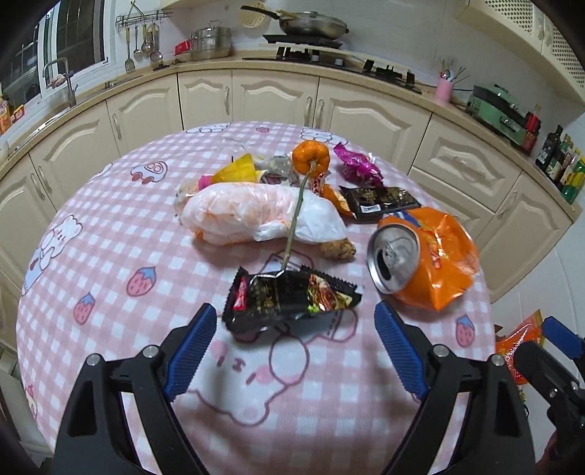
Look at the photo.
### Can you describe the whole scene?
A kitchen table with a patterned pink and white cover holds a pile of crumpled packaging and other litter. Cream cabinets with a brown worktop run behind it, with a stove and cookware on top. Black and blue gripper parts reach in from the lower edges.

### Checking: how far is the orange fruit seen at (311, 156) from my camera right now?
Approx. 20.3 cm

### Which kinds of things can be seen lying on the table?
Crumpled wrappers and bags, a metal can and a small round orange object are on the table.

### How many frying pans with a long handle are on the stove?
Just one

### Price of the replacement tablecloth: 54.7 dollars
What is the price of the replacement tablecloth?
54.7 dollars

